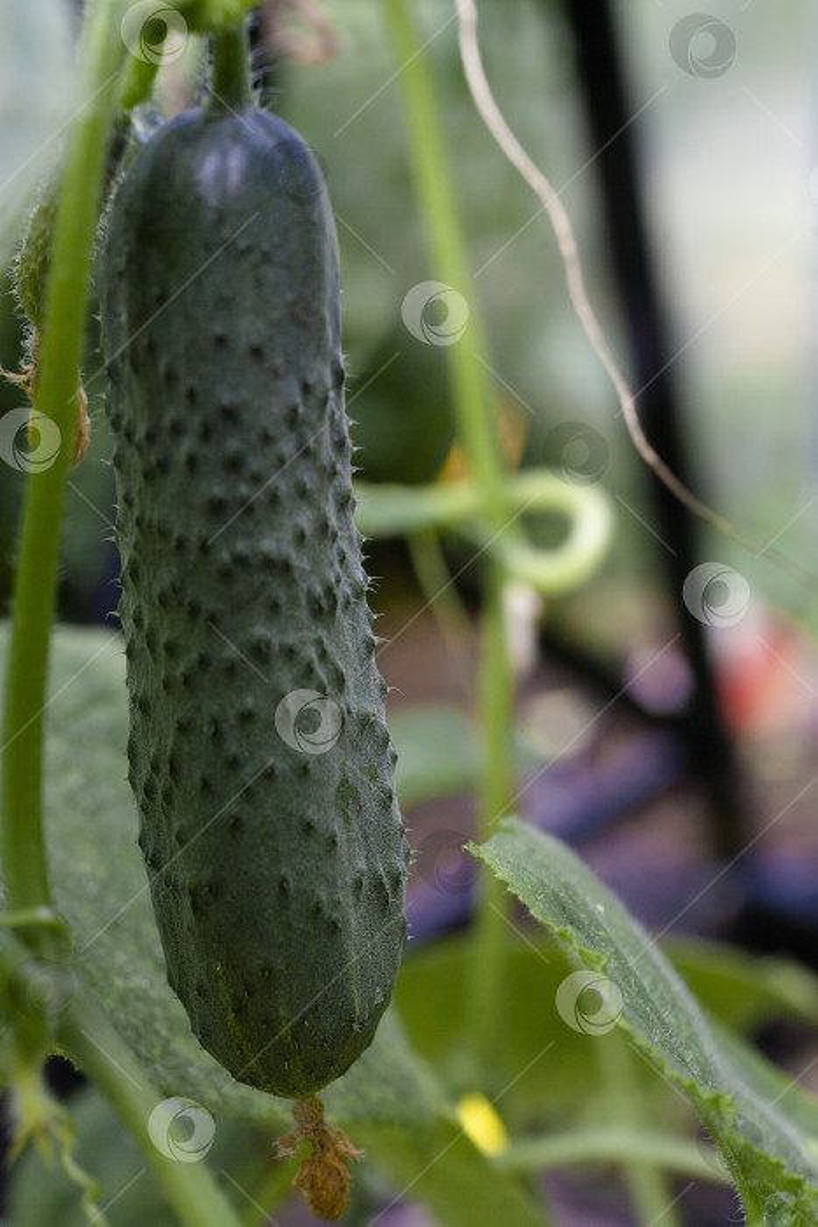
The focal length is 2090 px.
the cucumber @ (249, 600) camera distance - 250 mm.
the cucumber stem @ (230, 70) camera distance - 253 mm.
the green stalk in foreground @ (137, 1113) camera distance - 277 mm.
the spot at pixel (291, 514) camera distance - 252 mm.
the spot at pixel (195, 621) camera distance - 249 mm.
